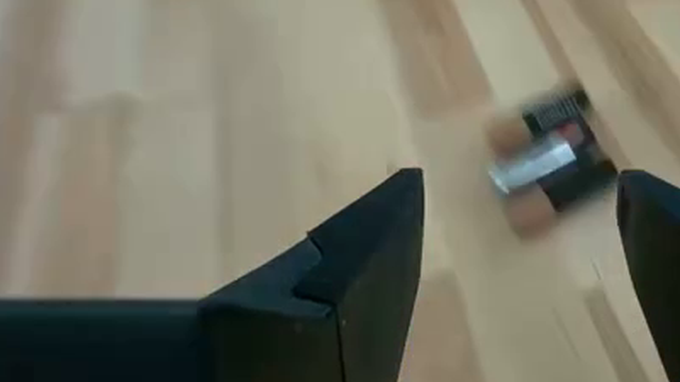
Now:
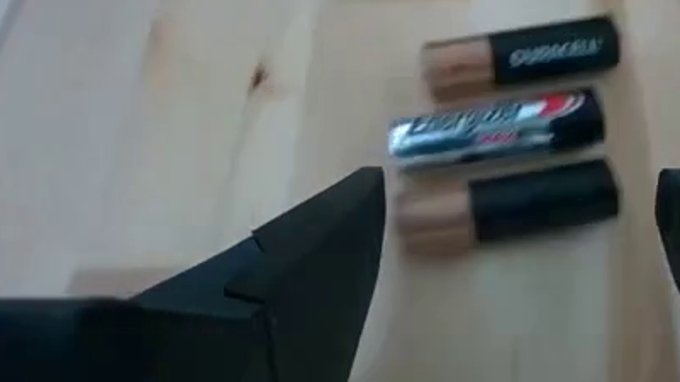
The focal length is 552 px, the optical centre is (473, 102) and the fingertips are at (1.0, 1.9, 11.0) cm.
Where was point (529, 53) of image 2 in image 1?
[546, 118]
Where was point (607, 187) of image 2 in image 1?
[613, 172]
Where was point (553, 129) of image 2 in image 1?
[575, 152]
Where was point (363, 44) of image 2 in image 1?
[447, 139]
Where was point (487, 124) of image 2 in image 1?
[540, 158]
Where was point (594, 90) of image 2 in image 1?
[587, 125]
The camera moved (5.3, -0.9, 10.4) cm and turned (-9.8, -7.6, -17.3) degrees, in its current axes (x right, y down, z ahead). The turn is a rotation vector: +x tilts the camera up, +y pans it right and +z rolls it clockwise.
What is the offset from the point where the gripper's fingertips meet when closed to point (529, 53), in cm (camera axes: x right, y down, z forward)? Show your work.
In image 1: (546, 118)
Lens distortion: small
Without the rotation = (546, 118) rotated by (9.8, 7.6, 17.3) degrees = (628, 57)
Disparity in x = 628 - 529 = 99 px
Pixels from centre = 628 - 473 = 155 px
Depth = (focal length * move right - pixels from centre * move ahead) / disparity = (552 * 5.3 - 155 * 10.4) / 99 = (2925.6 - 1612) / 99 = 1313.6 / 99 = 13.3 cm
Right of the camera = (x - centre x) * depth / focal length = (529 - 473) * 13.3 / 552 = 1.3 cm
Down from the camera = (y - centre y) * depth / focal length = (53 - 102) * 13.3 / 552 = -1.2 cm
From the fingertips = (right, down, depth) - fingertips = (1.3, -1.2, 13.3) - (1.0, 1.9, 11.0) = (0.3, -3.1, 2.3) cm
If I closed now, would that point be between the fingertips? no
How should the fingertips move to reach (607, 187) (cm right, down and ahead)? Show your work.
In image 1: (613, 172)
Lens distortion: small
Without the rotation = (613, 172) rotated by (9.8, 7.6, 17.3) degrees = (677, 130)
Disparity in x = 677 - 607 = 70 px
Pixels from centre = 677 - 473 = 204 px
Depth = (focal length * move right - pixels from centre * move ahead) / disparity = (552 * 5.3 - 204 * 10.4) / 70 = (2925.6 - 2121.6) / 70 = 804 / 70 = 11.5 cm
Right of the camera = (x - centre x) * depth / focal length = (607 - 473) * 11.5 / 552 = 2.8 cm
Down from the camera = (y - centre y) * depth / focal length = (187 - 102) * 11.5 / 552 = 1.8 cm
From the fingertips = (right, down, depth) - fingertips = (2.8, 1.8, 11.5) - (1.0, 1.9, 11.0) = (1.8, -0.1, 0.5) cm
If I closed now, would that point be between the fingertips? maybe
